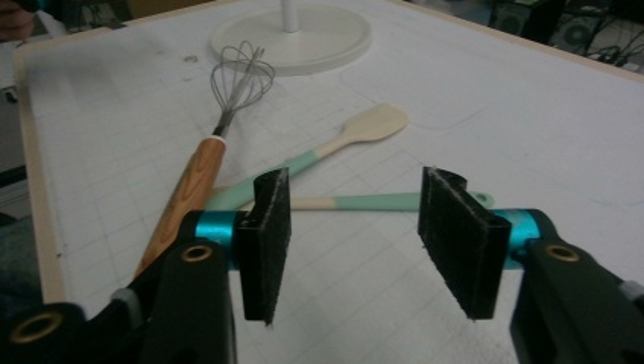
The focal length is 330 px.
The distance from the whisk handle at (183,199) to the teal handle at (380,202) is 12.1 centimeters.
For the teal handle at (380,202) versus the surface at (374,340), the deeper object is the teal handle at (380,202).
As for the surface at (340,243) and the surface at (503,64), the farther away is the surface at (503,64).
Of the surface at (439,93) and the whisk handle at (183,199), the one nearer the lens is the whisk handle at (183,199).
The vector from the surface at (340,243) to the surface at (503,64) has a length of 30.3 centimeters.
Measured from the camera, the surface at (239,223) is 7.6 centimeters away.
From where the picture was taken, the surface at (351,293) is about 18.0 centimeters away.
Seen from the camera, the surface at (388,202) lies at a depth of 21.8 centimeters.
